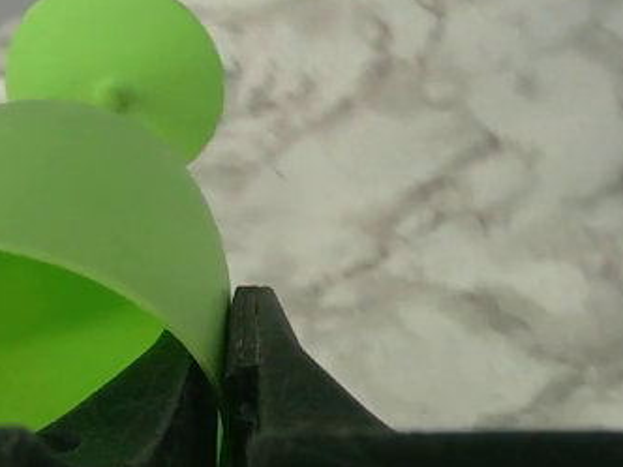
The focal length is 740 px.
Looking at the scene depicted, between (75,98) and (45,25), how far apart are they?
25 mm

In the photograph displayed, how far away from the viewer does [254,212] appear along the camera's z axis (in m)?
0.490

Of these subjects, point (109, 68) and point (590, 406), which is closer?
point (109, 68)

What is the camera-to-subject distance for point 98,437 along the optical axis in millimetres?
75

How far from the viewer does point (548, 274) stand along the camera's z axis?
443 millimetres

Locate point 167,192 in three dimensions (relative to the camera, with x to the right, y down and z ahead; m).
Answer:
(-0.027, -0.008, 0.136)

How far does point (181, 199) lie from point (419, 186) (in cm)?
34.2

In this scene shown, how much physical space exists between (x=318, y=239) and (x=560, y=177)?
15.1 cm

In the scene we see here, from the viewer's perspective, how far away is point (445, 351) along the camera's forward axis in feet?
1.486

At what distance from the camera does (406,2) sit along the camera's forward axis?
18.90 inches

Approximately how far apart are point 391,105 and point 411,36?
4.7 cm

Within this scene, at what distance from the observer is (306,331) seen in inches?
18.62

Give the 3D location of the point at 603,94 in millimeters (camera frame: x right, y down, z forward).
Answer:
(173, -83, 446)

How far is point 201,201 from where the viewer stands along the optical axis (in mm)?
149

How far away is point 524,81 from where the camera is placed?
18.01 inches

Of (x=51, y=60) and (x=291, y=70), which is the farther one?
(x=291, y=70)

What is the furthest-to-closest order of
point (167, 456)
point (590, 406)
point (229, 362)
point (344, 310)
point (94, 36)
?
point (344, 310)
point (590, 406)
point (94, 36)
point (229, 362)
point (167, 456)

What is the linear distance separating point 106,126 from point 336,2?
37.9 cm

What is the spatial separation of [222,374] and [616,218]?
386 millimetres

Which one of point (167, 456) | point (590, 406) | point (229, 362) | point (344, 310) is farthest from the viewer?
point (344, 310)

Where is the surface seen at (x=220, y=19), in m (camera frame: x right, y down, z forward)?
(-0.064, -0.150, 0.511)

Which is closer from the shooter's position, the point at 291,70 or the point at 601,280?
the point at 601,280

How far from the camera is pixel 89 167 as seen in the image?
12.3 cm
